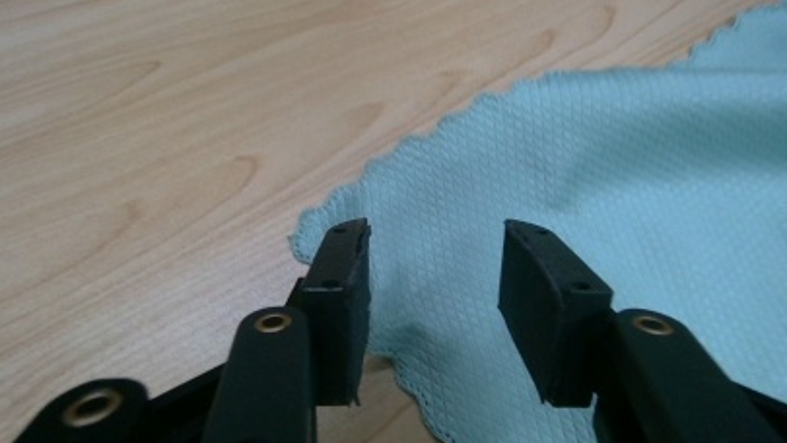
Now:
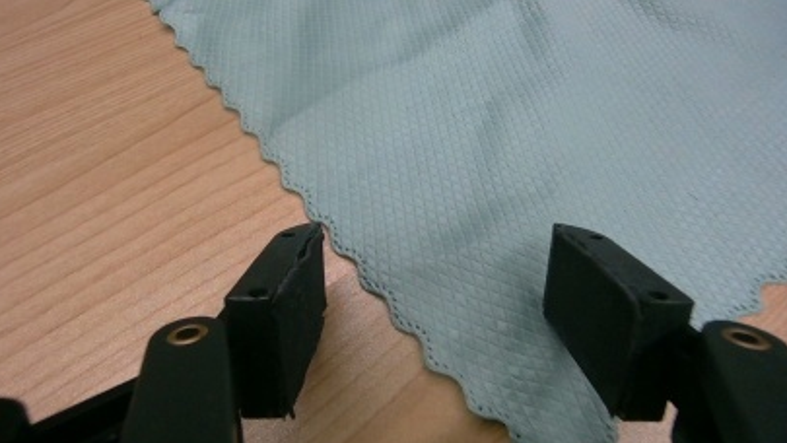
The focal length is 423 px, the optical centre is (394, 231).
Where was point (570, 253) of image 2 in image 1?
on the gripper
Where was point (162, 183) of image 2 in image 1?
out of view
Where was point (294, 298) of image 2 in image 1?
on the gripper
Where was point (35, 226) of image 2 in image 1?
out of view
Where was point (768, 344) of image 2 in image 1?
on the gripper
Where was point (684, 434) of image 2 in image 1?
on the gripper
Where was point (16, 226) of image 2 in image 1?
out of view
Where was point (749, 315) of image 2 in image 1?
out of view
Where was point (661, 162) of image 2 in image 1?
out of view
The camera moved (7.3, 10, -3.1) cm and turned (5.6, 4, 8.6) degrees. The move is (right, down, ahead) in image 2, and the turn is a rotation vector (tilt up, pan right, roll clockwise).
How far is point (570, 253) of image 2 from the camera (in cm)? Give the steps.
Same point in image 1: it moves with the camera, so can't triangulate
Estimated depth ≈ 8.3 cm
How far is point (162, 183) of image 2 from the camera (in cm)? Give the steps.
Same point in image 1: out of view, so can't triangulate
Estimated depth ≈ 12.7 cm
